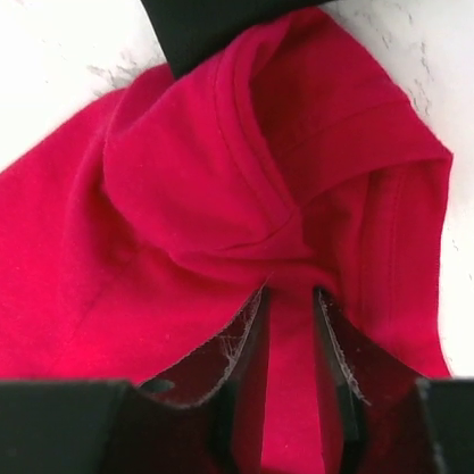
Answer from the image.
Query: How far is the red cloth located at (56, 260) laterally from where the fingertips are? (in metres) Format: JSON Count right as positive.
Result: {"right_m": -0.084}
